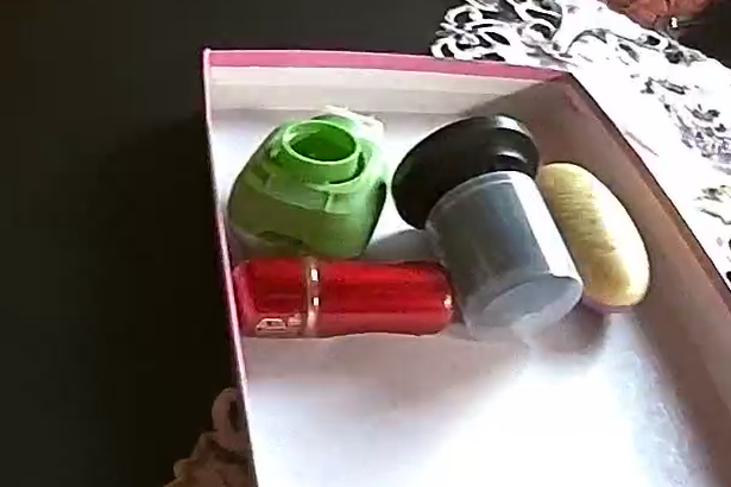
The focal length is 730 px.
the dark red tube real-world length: 7.0 centimeters
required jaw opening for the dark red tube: 2.3 centimeters
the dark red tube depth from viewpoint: 22.4 centimeters
